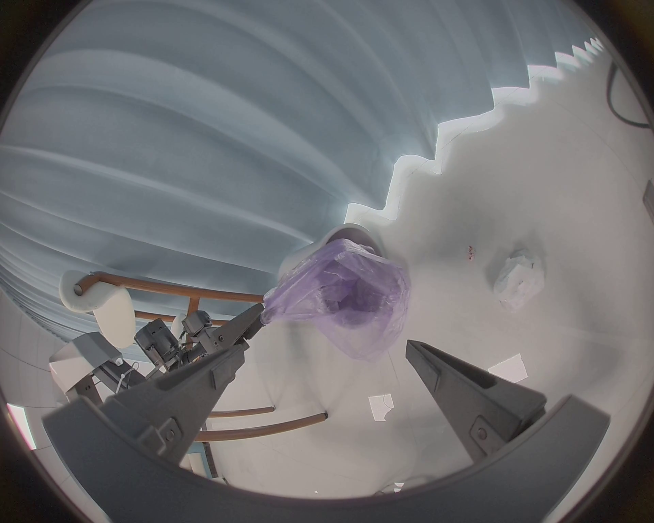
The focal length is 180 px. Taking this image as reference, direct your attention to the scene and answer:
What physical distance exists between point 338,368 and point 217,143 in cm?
60.2

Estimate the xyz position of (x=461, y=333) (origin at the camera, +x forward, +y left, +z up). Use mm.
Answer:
(288, -274, -145)

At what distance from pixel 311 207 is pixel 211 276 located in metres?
0.386

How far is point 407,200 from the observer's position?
0.450 metres

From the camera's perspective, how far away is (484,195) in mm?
290

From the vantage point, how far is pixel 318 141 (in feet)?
1.012

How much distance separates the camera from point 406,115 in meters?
0.296

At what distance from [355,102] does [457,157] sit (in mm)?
285

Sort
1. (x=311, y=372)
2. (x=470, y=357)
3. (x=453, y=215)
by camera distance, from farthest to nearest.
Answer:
1. (x=311, y=372)
2. (x=453, y=215)
3. (x=470, y=357)

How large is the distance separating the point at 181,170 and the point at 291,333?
57.5 cm

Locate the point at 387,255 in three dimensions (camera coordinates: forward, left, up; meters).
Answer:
(0.462, -0.165, 0.019)

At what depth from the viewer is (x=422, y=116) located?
29.5 cm

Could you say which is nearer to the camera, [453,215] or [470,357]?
[470,357]

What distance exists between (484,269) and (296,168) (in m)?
0.474

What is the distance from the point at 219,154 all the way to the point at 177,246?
0.279 m

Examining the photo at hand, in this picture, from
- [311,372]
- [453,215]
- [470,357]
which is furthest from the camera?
[311,372]

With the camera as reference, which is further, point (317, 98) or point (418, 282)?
point (418, 282)

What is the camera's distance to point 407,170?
464mm

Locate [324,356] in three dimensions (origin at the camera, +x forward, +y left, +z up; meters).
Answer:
(0.471, 0.006, -0.271)

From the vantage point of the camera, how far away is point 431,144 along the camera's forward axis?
0.343 metres

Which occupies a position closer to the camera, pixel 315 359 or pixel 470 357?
pixel 470 357

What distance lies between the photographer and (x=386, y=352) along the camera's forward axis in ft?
1.181

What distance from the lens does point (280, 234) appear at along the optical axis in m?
0.527
